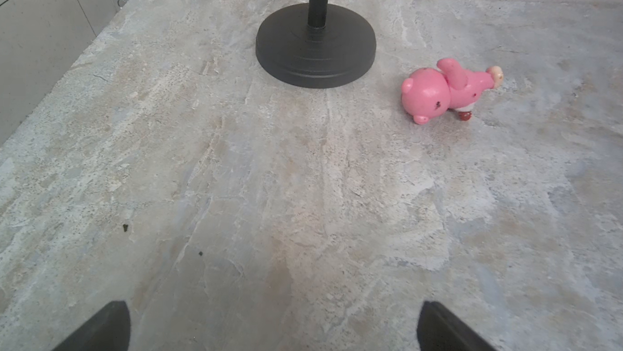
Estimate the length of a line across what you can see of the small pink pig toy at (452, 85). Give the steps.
Actual span ≈ 3.4 cm
Edges: (450, 58), (454, 109)
Apparent span = √((454 - 450)² + (109 - 58)²) = 51 px
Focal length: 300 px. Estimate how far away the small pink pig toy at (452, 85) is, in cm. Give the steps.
Distance = focal length × actual span / apparent span = 300 × 3.4 / 51 = 20.0 cm
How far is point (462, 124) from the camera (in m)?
0.22
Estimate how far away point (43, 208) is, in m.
0.19
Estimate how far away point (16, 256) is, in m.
0.17
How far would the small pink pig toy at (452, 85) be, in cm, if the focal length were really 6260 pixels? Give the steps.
Distance = focal length × actual span / apparent span = 6260 × 3.4 / 51 = 417.3 cm
